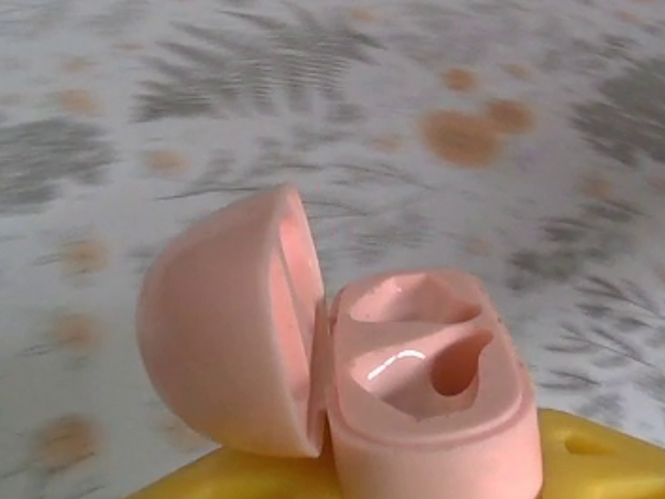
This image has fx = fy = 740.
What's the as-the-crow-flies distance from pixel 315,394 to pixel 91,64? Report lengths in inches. Best guess: 13.6 inches.
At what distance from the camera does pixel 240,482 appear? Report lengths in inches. Around 3.0 inches.
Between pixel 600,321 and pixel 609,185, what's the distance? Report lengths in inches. About 3.9 inches apart.
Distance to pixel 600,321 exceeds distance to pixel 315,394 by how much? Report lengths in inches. 9.7 inches behind.
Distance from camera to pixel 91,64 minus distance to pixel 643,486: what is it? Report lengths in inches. by 12.3 inches
